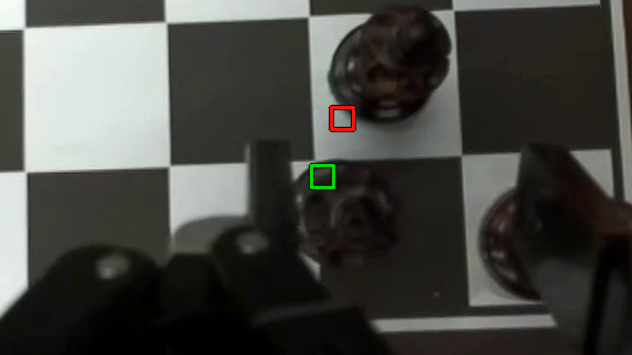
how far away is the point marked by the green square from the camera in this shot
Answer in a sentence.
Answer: It's 24 centimeters away.
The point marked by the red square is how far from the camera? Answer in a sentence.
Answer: I'd say 25 centimeters.
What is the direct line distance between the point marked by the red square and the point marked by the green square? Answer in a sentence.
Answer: The distance is about 2 centimeters.
